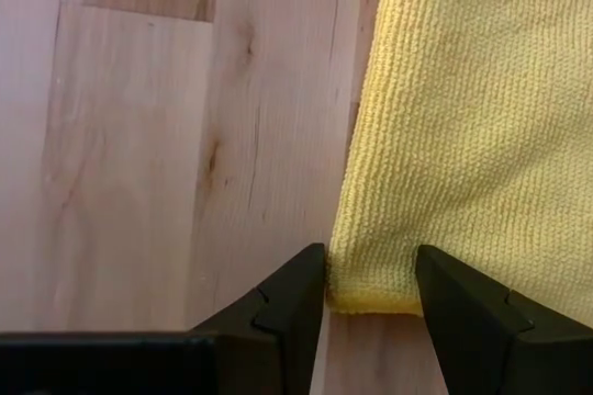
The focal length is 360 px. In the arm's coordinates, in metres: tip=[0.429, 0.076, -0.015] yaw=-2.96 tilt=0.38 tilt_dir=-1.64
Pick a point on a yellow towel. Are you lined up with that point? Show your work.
Yellow towel: pixel (521, 160)
Spot straight below the gripper: (377, 262)
Error right in the picture ≈ 0.044 m
Error up in the picture ≈ 0.031 m
Picture right, in the arm's axes = (cos(yaw), sin(yaw)) = (cos(-2.96), sin(-2.96)) = (-0.984, -0.181)
Picture up, in the arm's axes = (-sin(yaw), cos(yaw)) = (0.181, -0.984)
Move = error right · picture right + error up · picture up = 0.044 · (-0.984, -0.181) + 0.031 · (0.181, -0.984) = (-0.038, -0.038) m
New position = tip + move = (0.429, 0.076) + (-0.038, -0.038) = (0.391, 0.038) m
Length of the move = √((-0.038)² + (-0.038)²) = 0.054 m
Lined up (within 0.02 m)? 0.054 ≥ 0.02, so no
